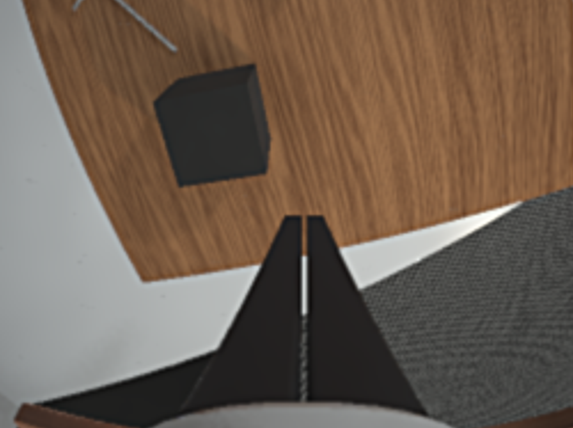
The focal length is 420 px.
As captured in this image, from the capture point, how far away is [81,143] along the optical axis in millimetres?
270

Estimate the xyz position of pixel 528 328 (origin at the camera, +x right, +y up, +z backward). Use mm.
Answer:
(1132, -585, -1715)

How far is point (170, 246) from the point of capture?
315mm

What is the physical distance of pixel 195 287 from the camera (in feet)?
1.11

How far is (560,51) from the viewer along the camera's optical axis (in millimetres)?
229

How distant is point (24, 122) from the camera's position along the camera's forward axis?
26.2 centimetres

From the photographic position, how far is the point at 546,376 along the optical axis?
1.97 metres

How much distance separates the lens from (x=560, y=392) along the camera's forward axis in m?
2.10

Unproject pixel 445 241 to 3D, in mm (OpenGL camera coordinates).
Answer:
(124, -24, -311)

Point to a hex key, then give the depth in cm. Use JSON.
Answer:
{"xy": [124, 8], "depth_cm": 21.9}

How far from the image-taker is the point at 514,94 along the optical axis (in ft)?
0.81

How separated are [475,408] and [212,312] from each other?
2.33m

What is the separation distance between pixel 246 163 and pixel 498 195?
0.20 metres
